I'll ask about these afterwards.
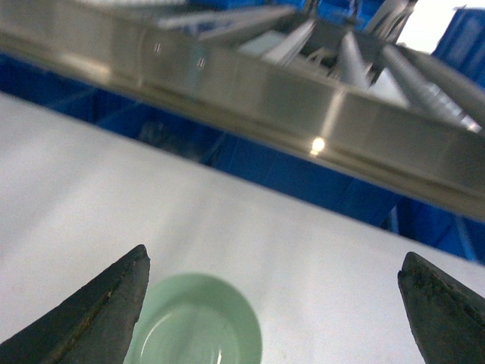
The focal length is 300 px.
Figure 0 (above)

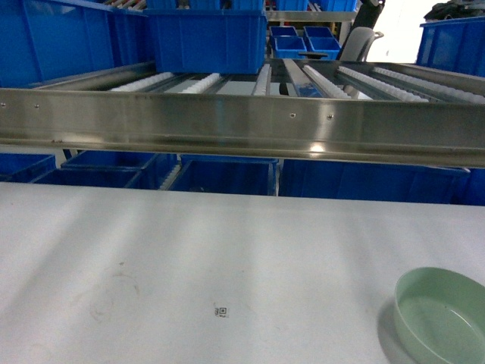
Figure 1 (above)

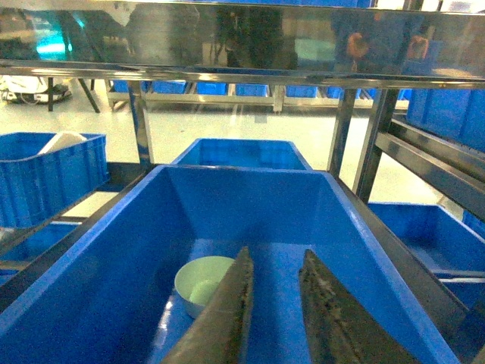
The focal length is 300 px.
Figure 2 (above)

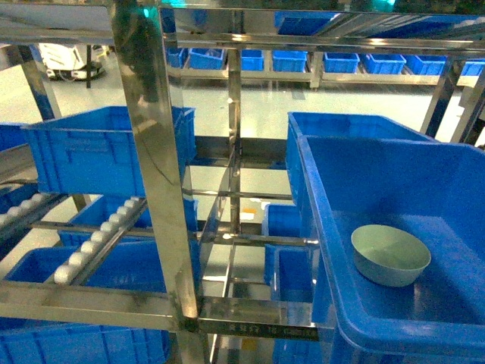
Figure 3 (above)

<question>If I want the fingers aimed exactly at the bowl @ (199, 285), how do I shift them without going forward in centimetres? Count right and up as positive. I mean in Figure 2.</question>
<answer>-9.8, -33.2</answer>
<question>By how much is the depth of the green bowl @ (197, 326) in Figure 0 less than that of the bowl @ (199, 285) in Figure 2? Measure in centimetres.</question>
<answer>22.7</answer>
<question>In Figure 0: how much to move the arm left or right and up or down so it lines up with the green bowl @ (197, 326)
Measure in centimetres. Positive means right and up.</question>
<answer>-6.0, -19.1</answer>
